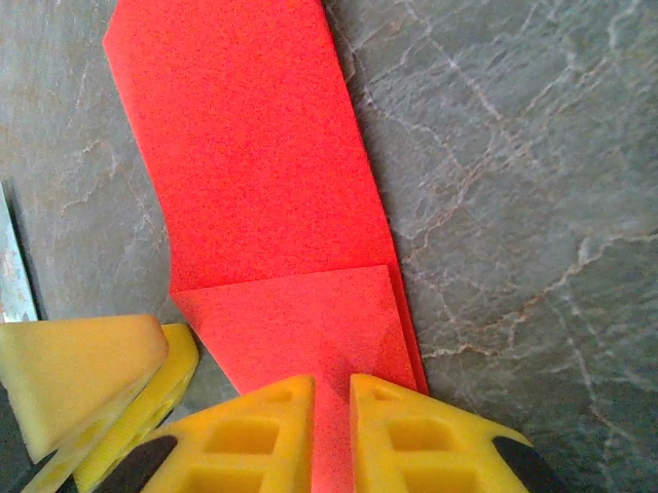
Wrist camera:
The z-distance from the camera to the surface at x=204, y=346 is 14.4cm.
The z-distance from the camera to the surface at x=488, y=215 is 7.0cm.
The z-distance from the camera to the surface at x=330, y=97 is 8.7cm.
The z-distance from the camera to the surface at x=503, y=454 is 5.9cm.
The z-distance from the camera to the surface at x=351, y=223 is 8.8cm.
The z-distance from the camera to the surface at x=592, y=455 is 6.3cm.
